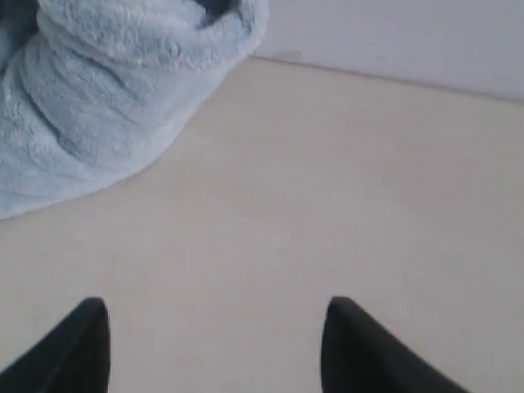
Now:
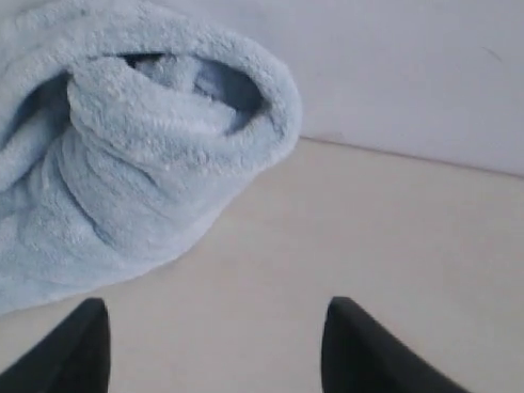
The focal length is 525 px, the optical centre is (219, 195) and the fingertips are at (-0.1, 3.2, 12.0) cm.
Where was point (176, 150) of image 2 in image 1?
[149, 42]
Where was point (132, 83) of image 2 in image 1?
out of view
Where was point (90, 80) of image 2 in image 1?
out of view
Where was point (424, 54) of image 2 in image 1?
out of view
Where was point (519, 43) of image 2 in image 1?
out of view
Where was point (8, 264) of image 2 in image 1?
out of view
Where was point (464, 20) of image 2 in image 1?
out of view
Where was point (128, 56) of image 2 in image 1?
out of view
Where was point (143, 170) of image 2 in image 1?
[113, 70]
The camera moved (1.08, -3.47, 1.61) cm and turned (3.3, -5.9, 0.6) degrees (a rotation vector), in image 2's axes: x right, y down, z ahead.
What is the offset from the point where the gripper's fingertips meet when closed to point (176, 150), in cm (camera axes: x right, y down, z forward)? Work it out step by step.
Match in image 1: (149, 42)
Lens distortion: small
With the camera's turn undone = (149, 42) rotated by (-3.3, 5.9, -0.6) degrees = (203, 76)
Parallax in y = 76 - 150 = -74 px
Pixels from centre = 76 - 195 = -119 px
Depth = (focal length × move down - pixels from centre × move ahead) / parallax = (525 × (-3.47) - (-119) × 1.61) / (-74) = (-1821.75 - (-191.59)) / (-74) = -1630.16 / (-74) = 22.0 cm
Right of the camera = (x - centre x) × depth / focal length = (176 - 219) × 22.0 / 525 = -1.8 cm
Down from the camera = (y - centre y) × depth / focal length = (150 - 195) × 22.0 / 525 = -1.9 cm
From the fingertips = (right, down, depth) - fingertips = (-1.8, -1.9, 22.0) - (-0.1, 3.2, 12.0) = (-1.7, -5.1, 10.0) cm
Would closing now pinch that exact spot? no
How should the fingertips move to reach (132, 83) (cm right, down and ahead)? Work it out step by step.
Match in image 1: out of view, so can't triangulate
Depth by eye ≈ 22.9 cm
Right of the camera = (x - centre x) × depth / focal length = (132 - 219) × 22.9 / 525 = -3.8 cm
Down from the camera = (y - centre y) × depth / focal length = (83 - 195) × 22.9 / 525 = -4.9 cm
From the fingertips = (right, down, depth) - fingertips = (-3.8, -4.9, 22.9) - (-0.1, 3.2, 12.0) = (-3.7, -8.1, 10.9) cm
Would closing now pinch that exact spot? no
